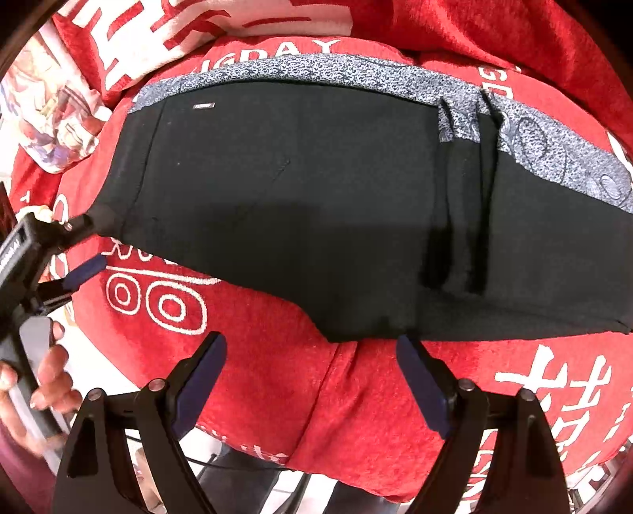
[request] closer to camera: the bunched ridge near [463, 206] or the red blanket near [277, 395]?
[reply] The bunched ridge is in front.
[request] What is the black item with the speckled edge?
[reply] A folded piece of clothing
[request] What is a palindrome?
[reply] A palindrome is a word or phrase that reads the same forwards and backwards.
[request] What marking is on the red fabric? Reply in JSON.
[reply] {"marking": "white lettering and circles"}
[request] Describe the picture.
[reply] A black folded garment with a speckled grey band lies on red fabric printed with white lettering, with dark gripper jaws in front and a hand holding a device at the left.
